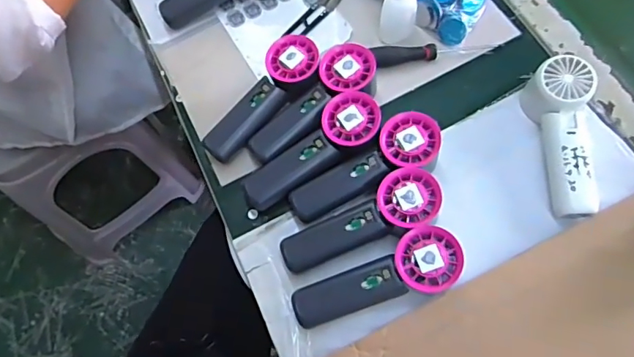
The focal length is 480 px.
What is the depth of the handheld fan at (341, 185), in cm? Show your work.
Endpoints: (289, 196), (440, 133)
True size ≈ 16.3 cm
Apparent size = √((440 - 289)² + (196 - 133)²) = 164 px
Distance = focal length · true size / apparent size = 480 · 16.3 / 164 = 47.7 cm
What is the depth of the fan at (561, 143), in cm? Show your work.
Endpoints: (557, 55), (560, 218)
True size ≈ 15.7 cm
Apparent size = √((560 - 557)² + (218 - 55)²) = 163 px
Distance = focal length · true size / apparent size = 480 · 15.7 / 163 = 46.2 cm
